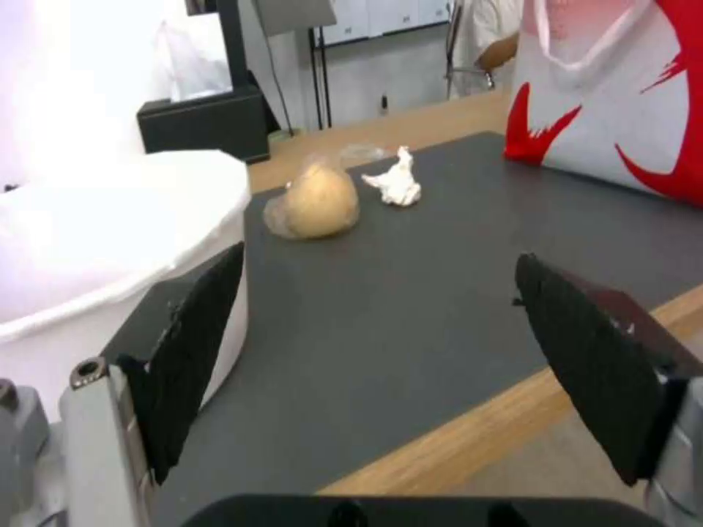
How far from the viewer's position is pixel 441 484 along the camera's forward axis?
19.8cm

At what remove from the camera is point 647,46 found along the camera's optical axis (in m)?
0.322

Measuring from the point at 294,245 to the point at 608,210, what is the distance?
13.24 inches

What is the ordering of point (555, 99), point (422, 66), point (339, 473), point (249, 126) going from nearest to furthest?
point (339, 473)
point (555, 99)
point (249, 126)
point (422, 66)

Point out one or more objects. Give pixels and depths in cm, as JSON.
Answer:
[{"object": "bowl", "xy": [110, 234], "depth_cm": 30.7}]

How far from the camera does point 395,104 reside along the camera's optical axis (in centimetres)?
327.3

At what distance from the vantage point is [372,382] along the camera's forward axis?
23.6cm

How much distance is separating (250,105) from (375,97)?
2797mm

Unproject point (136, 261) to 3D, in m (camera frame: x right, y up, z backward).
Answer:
(-0.189, 0.002, -0.312)

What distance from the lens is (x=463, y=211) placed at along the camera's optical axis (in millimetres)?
409

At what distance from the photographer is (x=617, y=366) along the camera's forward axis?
80mm

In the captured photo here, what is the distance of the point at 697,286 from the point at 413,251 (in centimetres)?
22.1

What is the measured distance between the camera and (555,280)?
10.3 centimetres

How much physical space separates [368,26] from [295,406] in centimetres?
292.0

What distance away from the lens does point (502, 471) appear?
0.206 metres

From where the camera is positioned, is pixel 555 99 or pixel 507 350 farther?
pixel 555 99

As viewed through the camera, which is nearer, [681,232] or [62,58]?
[681,232]

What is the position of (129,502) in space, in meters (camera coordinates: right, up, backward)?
(-0.036, -0.029, -0.057)
